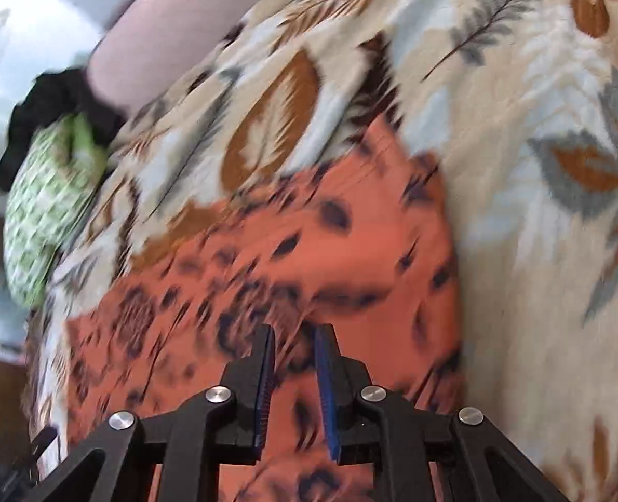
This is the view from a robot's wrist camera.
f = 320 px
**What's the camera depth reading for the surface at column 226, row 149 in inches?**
12.9in

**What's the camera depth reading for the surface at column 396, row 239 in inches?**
6.0in

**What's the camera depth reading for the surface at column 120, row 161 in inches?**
21.2in

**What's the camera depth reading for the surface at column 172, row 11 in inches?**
15.0in

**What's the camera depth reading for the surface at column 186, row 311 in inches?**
9.0in

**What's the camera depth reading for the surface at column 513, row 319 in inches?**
5.0in

